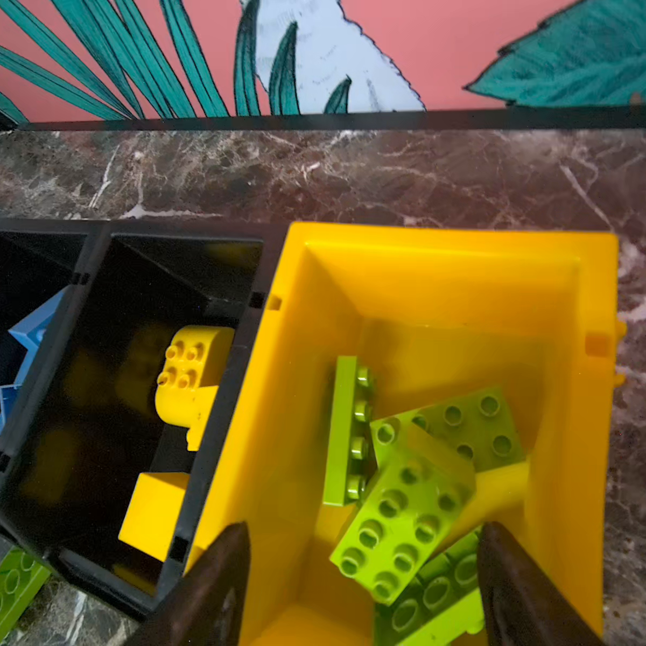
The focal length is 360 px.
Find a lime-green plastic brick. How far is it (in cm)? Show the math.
Pixel: (420, 490)
Edge pixels: (358, 581), (447, 446)
Size in pixels = sqrt((447 - 358)^2 + (581 - 446)^2) = 162 px
Real size ≈ 6.0 cm
Distance from the camera = focal length * real size / size in pixels = 360 * 6.0 / 162 = 13.3 cm
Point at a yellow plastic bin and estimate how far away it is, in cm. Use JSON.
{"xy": [459, 310], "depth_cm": 16.8}
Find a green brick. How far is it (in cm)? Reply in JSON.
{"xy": [470, 420], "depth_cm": 15.8}
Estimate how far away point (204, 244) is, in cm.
17.7
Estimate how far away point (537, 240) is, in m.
0.119
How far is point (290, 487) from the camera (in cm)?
15.8
